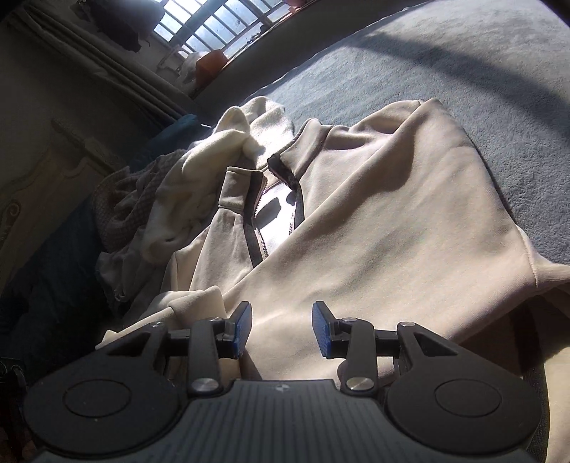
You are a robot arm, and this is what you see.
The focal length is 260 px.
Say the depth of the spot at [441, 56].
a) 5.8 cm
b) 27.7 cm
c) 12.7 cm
b
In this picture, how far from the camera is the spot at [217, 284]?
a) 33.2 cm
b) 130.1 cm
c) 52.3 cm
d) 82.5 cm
a
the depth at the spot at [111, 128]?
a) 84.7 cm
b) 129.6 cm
b
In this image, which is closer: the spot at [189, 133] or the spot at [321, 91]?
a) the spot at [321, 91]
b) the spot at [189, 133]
a
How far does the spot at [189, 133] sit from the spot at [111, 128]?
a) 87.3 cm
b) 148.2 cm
a
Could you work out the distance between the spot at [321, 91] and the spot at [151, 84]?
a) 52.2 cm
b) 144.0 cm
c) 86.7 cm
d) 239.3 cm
b
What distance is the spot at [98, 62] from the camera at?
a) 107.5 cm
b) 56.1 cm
a
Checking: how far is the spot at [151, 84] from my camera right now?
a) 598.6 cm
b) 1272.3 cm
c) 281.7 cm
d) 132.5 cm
d
